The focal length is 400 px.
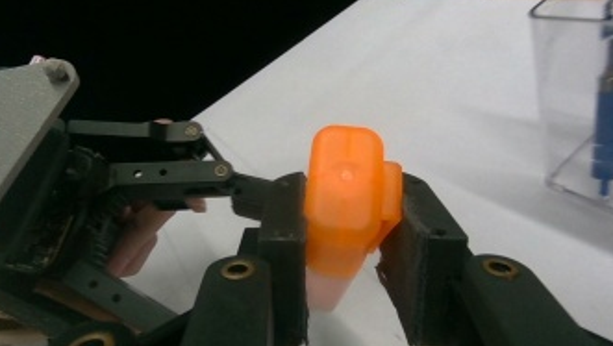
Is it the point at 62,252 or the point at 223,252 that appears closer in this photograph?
the point at 62,252

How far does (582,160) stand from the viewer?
191 millimetres

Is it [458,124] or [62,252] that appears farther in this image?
[458,124]

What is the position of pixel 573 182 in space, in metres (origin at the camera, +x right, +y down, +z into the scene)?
(0.138, 0.005, 0.205)

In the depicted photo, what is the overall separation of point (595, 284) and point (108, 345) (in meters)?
0.197

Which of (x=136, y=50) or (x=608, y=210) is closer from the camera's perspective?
(x=608, y=210)

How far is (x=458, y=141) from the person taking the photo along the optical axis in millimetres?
277

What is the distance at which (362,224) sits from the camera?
8.1cm

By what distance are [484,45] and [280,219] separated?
33.3 centimetres

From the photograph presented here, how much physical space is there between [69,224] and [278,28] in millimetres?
1114

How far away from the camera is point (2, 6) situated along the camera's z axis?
0.797 metres

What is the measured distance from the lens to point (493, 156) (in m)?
0.253

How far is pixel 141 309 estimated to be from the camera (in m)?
0.132

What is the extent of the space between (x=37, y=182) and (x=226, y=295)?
124 millimetres

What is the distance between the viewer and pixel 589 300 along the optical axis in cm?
17.0

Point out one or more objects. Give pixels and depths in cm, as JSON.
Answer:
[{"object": "highlighter", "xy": [343, 204], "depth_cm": 8.2}]

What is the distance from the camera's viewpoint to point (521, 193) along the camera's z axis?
225mm

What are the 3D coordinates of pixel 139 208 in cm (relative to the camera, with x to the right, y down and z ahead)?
(-7.7, 1.6, 18.7)
